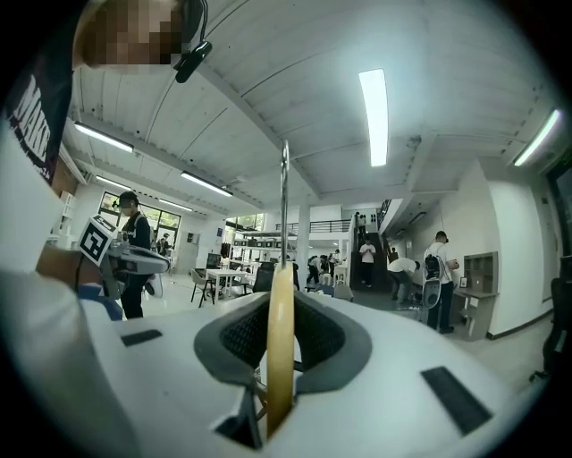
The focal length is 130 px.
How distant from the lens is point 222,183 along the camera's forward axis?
3.053m

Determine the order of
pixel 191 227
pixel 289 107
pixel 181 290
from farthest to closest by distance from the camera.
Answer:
pixel 191 227
pixel 181 290
pixel 289 107

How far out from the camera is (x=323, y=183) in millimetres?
2790

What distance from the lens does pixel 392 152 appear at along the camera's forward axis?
1.576 metres

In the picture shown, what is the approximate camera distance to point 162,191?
123.30 inches

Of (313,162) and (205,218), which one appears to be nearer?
(313,162)

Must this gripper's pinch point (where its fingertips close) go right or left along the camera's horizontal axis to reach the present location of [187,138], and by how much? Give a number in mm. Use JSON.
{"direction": "left", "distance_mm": 1556}

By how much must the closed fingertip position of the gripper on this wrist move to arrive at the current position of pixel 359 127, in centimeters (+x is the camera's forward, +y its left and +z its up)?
(123.0, -94.3, 130.5)

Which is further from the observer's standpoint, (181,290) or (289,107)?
(181,290)

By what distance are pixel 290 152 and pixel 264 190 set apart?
1.489m

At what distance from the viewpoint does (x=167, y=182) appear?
9.851 feet

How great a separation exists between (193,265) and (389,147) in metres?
7.059

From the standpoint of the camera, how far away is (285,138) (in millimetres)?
1700

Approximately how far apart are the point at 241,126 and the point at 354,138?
1528mm

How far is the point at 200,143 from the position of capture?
5.811ft

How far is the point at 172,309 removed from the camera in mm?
1851

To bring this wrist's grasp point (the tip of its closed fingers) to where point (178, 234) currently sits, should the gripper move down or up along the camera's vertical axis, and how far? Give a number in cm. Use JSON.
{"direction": "down", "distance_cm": 27.5}

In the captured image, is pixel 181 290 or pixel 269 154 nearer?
pixel 269 154

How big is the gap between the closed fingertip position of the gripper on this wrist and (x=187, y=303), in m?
3.425

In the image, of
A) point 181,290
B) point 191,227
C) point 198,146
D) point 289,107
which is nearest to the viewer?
point 289,107

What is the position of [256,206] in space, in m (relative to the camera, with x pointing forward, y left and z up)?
(4.000, 0.858, 0.631)

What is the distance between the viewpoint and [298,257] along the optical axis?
10.329ft

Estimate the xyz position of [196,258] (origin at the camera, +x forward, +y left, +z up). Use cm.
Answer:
(513.7, 385.6, -134.7)

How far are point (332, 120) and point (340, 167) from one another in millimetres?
990

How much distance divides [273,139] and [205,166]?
1.698 meters

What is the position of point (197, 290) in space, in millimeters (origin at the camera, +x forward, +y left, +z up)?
(3176, 2439, -1771)

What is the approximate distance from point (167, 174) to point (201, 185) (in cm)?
93.1
